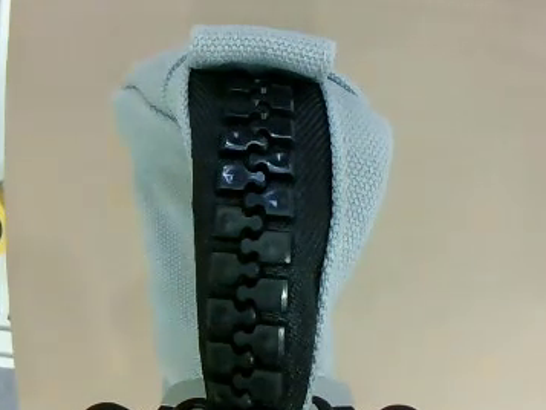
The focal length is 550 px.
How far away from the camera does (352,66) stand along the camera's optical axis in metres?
0.34

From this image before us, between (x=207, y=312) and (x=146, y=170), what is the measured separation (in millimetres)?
56

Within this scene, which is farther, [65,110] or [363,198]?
[65,110]

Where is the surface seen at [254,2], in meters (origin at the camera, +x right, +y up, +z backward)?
(-0.011, 0.124, -0.327)

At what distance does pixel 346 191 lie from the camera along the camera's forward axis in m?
0.10

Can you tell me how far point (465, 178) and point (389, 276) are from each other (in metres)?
0.09

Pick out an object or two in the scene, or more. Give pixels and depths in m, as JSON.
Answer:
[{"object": "pouch", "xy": [370, 161], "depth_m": 0.111}]

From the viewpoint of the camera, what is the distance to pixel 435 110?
0.36 m

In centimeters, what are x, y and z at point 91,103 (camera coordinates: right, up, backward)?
(-11.2, 6.3, -32.7)

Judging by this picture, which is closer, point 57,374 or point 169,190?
point 169,190

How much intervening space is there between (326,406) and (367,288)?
279mm

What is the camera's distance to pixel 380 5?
0.34 meters

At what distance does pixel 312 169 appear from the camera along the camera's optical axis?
0.304 ft

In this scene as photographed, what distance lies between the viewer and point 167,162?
0.13 meters

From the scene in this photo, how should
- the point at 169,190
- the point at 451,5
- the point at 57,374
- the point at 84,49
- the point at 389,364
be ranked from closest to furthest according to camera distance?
the point at 169,190, the point at 84,49, the point at 451,5, the point at 57,374, the point at 389,364

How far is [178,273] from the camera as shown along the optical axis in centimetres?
12.9

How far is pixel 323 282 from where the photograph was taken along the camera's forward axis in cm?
9.5

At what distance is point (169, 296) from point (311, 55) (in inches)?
2.69
